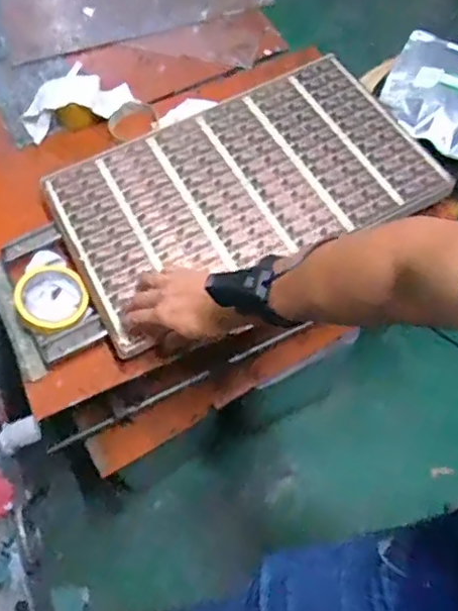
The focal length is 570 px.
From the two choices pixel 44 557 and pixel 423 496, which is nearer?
pixel 44 557

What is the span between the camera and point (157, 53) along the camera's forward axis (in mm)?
1003

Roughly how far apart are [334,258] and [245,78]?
0.65 meters

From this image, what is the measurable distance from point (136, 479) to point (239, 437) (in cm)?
24.0

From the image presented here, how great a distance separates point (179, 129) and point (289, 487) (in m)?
0.84

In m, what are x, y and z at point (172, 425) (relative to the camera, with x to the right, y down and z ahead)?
(-0.097, 0.194, 0.976)

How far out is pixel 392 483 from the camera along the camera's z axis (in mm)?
1303

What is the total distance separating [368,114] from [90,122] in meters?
0.44

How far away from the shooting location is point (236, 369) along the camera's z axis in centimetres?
99.5

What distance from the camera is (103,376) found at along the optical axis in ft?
2.47

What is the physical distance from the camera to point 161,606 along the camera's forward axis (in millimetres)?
1239

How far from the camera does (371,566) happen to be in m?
0.54

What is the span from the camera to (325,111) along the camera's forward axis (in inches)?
34.53

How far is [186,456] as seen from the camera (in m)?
1.31

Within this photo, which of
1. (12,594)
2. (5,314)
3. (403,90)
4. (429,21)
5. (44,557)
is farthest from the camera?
(429,21)

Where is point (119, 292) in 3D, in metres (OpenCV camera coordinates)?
(-0.145, -0.020, 0.746)

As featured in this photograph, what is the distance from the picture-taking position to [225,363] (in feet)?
3.23

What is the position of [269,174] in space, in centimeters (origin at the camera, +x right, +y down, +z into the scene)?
(5.9, -19.5, 82.8)

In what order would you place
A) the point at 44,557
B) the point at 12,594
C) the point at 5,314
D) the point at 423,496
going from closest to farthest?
the point at 12,594 → the point at 5,314 → the point at 44,557 → the point at 423,496

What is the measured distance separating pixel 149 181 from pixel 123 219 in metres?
0.07

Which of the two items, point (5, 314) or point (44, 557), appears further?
point (44, 557)

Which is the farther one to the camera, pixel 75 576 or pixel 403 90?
pixel 75 576

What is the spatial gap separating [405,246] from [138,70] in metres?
0.75
